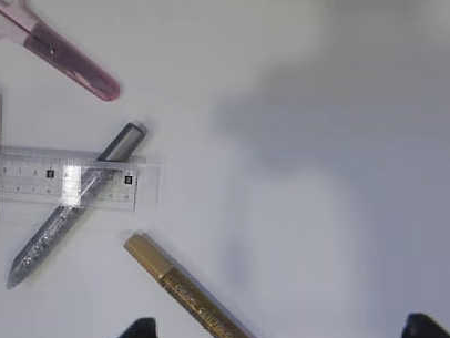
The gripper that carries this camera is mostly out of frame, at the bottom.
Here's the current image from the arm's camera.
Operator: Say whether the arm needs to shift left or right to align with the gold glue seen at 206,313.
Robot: left
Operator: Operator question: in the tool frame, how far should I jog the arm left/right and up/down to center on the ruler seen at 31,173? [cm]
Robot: 14.8 to the left / 4.3 down
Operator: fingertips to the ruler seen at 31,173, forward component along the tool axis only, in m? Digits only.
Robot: 0.227
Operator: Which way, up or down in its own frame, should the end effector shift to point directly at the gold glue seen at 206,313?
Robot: down
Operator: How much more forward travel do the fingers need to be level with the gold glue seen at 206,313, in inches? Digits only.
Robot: 7.0
